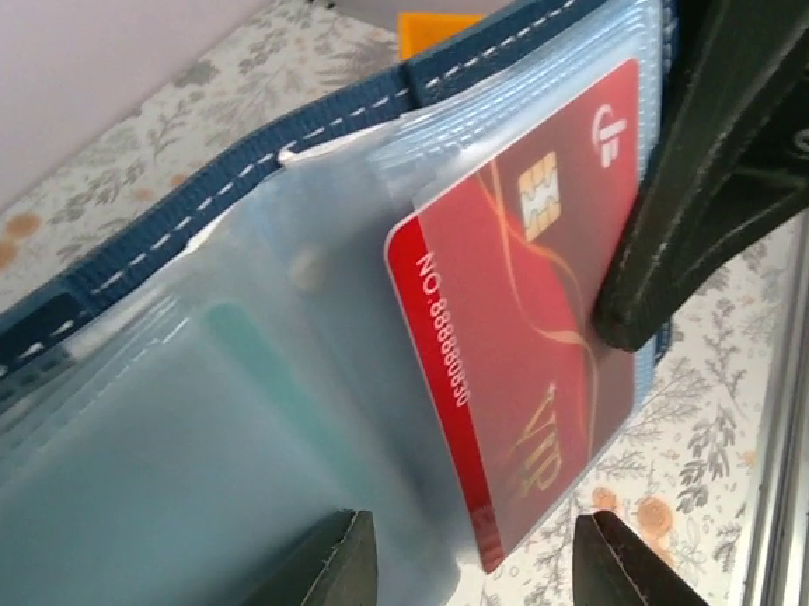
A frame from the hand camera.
What three-part shift, in the hand's frame, reaches the card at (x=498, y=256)? Tell me briefly.
Looks like 0.3 cm right, 4.4 cm up and 0.9 cm forward.

